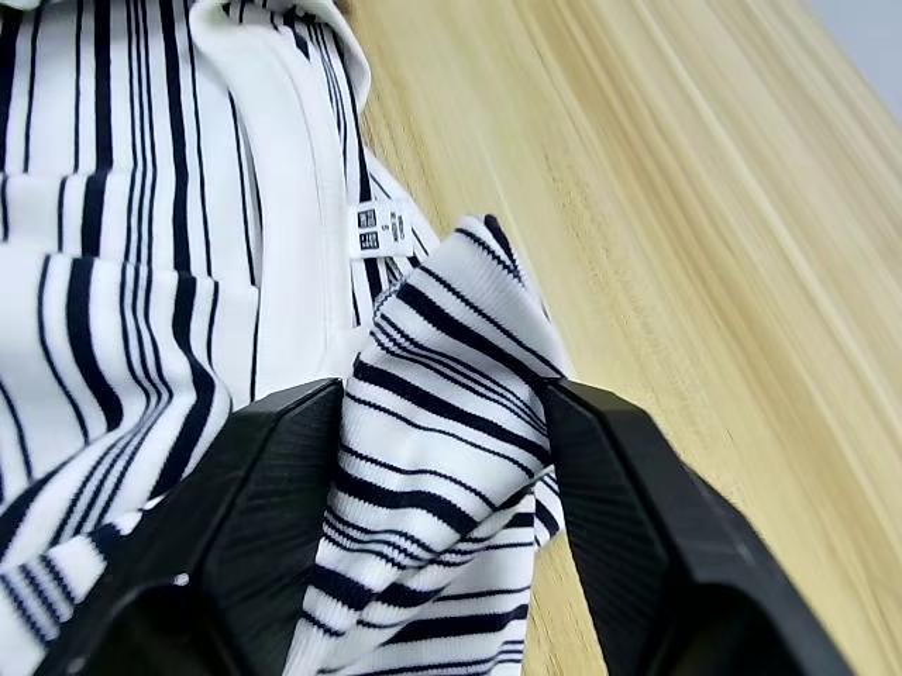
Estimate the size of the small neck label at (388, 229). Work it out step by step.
Physical span: about 2.0 cm
Edge pixels: (348, 229), (410, 229)
Apparent span = 410 - 348 = 62 px
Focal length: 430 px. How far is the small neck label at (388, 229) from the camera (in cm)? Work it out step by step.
Distance = focal length * physical span / apparent span = 430 * 2.0 / 62 = 13.9 cm
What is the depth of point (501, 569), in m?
0.098
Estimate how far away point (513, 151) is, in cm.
19.0
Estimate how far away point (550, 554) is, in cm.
10.8
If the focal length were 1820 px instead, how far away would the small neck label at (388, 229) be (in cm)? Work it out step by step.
Distance = focal length * physical span / apparent span = 1820 * 2.0 / 62 = 58.7 cm
